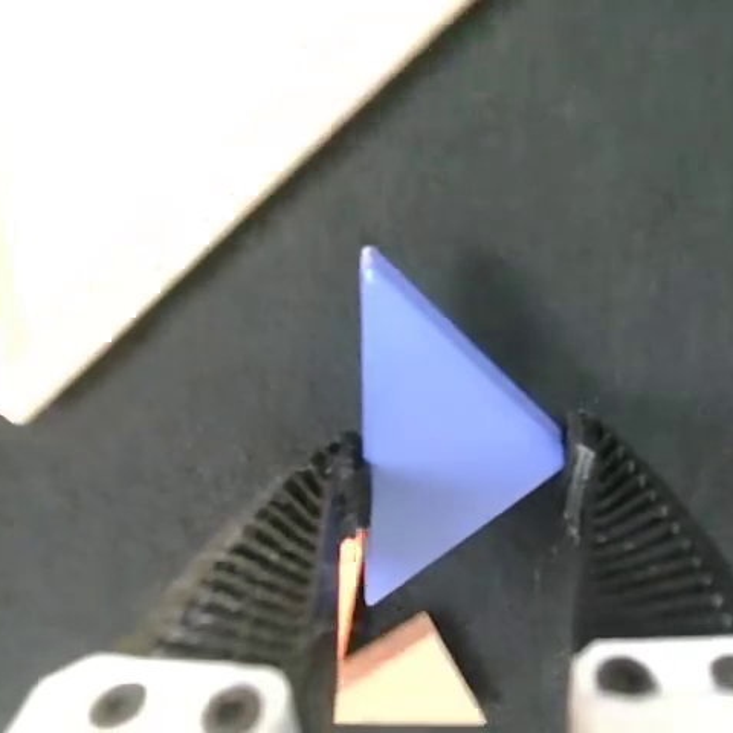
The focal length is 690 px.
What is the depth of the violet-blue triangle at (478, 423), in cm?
12.6
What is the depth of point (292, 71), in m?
0.110
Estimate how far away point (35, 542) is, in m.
0.151
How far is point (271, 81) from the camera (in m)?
0.110
